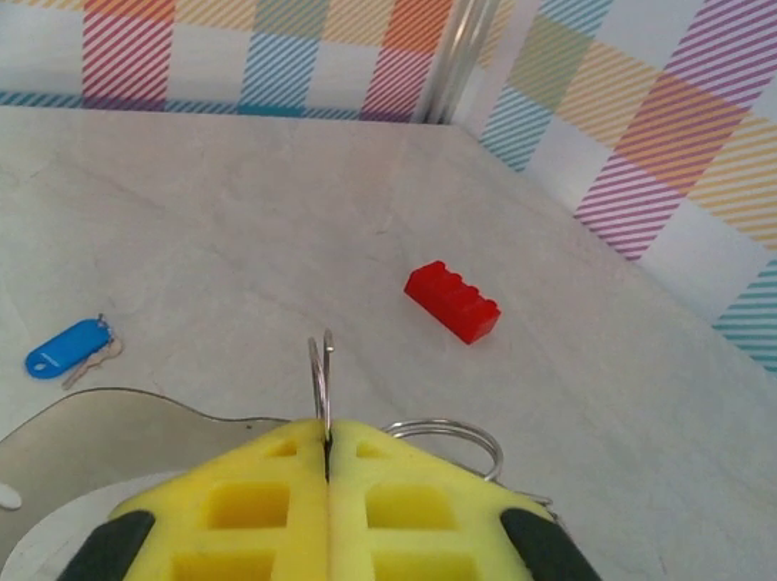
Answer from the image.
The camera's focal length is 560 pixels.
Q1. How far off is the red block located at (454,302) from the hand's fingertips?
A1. ~12.5 inches.

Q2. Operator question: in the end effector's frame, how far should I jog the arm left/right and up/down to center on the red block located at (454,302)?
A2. 3.7 inches to the right and 5.6 inches down.

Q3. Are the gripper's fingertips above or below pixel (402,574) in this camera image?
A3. Above.

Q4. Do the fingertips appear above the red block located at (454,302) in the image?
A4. No.

